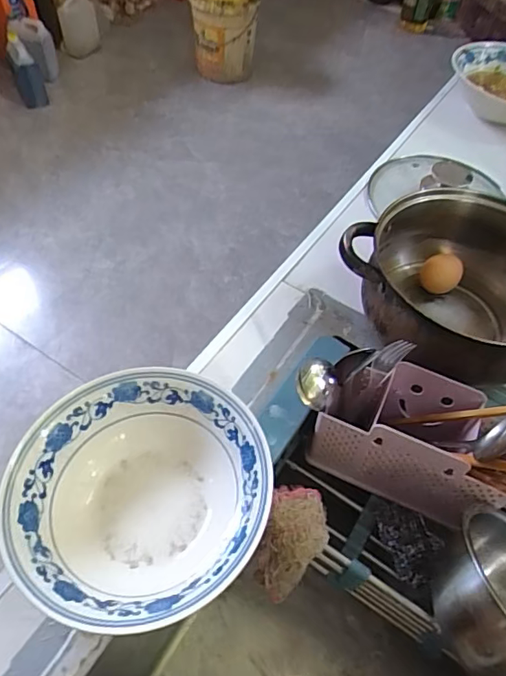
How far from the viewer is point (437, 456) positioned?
0.432 m

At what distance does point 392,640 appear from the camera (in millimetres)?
583

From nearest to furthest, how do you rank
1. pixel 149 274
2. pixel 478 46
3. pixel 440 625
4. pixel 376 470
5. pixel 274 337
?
1. pixel 440 625
2. pixel 376 470
3. pixel 274 337
4. pixel 478 46
5. pixel 149 274

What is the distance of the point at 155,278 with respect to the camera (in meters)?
1.675

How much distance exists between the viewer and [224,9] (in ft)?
6.818

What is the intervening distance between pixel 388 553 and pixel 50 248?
1.585 metres

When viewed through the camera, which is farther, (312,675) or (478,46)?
(478,46)

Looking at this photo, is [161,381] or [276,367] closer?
[161,381]

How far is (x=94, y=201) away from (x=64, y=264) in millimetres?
362

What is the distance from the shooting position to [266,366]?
53.8 cm

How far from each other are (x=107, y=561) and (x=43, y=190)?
1807 millimetres

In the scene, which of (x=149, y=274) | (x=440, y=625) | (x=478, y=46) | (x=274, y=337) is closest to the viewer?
(x=440, y=625)

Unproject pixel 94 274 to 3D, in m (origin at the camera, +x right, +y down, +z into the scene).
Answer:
(-0.512, -0.207, 1.671)

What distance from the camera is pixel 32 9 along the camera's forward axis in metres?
2.237

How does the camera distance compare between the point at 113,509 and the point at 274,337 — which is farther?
the point at 274,337

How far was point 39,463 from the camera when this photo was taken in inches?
16.42

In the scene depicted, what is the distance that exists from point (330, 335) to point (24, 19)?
2387 millimetres

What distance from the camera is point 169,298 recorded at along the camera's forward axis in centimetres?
165.2

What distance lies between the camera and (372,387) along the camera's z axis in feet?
1.627

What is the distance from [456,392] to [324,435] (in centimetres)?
13.2

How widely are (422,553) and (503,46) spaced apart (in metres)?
0.850

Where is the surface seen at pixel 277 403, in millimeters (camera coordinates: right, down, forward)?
(25, 64, 507)

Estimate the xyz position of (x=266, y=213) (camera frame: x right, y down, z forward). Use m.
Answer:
(0.051, -0.448, 1.827)
